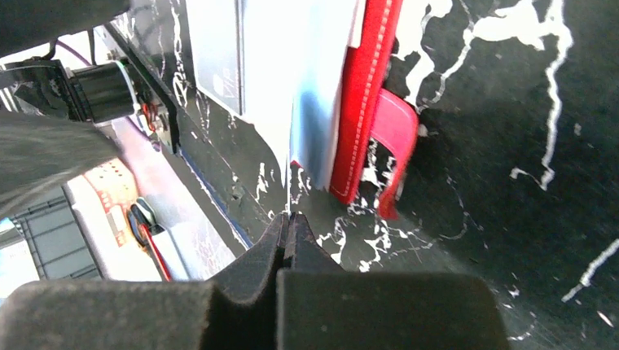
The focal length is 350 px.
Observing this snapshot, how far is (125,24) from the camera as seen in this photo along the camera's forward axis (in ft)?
1.251

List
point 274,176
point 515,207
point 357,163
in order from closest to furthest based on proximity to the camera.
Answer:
point 515,207, point 357,163, point 274,176

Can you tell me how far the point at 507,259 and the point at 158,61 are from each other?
0.335 m

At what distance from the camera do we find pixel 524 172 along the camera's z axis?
0.352 feet

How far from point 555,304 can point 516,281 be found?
0.50 inches

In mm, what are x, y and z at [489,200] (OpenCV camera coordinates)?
(61, 9, 120)

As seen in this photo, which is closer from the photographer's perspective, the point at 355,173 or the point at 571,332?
the point at 571,332

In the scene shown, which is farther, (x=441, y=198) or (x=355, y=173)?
(x=355, y=173)

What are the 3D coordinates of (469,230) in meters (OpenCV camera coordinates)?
(0.059, 0.021, 0.130)

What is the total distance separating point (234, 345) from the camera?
0.050 meters

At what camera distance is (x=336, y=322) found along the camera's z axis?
30 millimetres

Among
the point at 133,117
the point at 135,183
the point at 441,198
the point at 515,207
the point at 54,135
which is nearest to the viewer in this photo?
the point at 54,135

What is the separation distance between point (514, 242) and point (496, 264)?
13 mm

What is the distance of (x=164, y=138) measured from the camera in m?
0.409

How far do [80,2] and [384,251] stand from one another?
174mm

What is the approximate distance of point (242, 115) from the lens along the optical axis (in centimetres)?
21.7

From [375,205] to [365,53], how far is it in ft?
0.232

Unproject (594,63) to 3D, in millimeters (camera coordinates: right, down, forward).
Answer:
(69, -27, 85)

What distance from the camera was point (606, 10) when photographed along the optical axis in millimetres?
80

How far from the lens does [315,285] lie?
0.033 metres

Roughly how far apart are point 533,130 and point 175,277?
69.2cm

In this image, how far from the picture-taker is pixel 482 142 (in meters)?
0.115

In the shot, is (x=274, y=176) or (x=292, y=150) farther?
(x=274, y=176)
